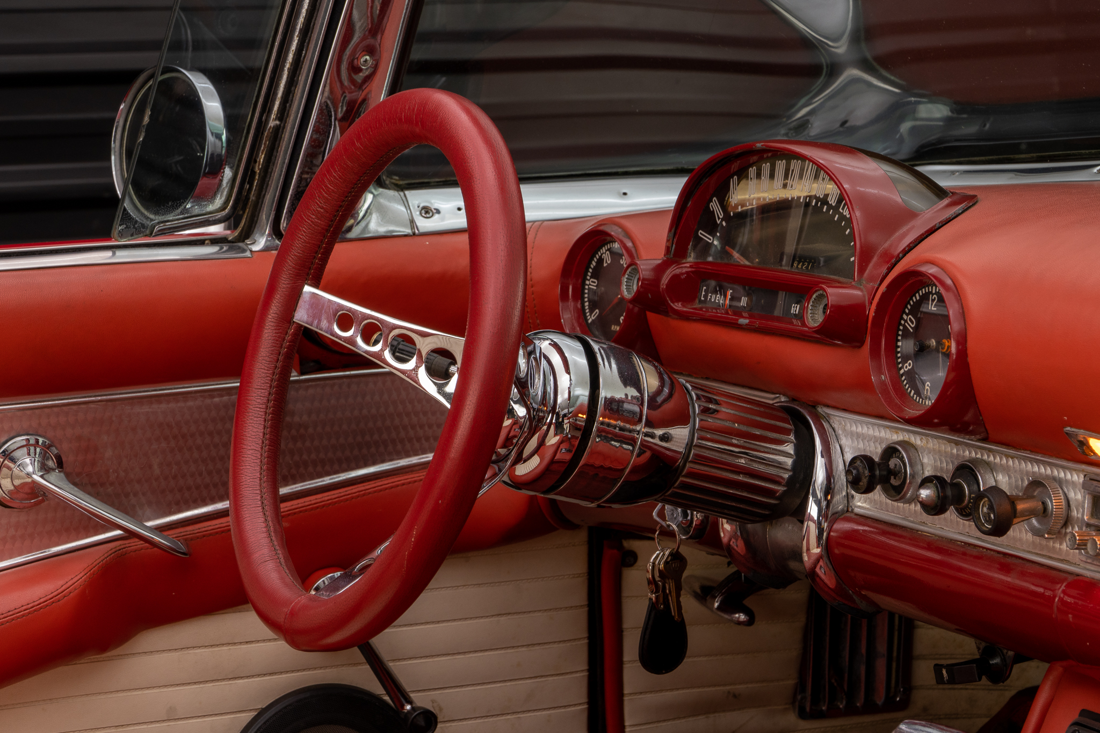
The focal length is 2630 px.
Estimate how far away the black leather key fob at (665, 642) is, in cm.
193.9
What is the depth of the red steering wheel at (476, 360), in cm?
165.9
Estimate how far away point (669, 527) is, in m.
1.933
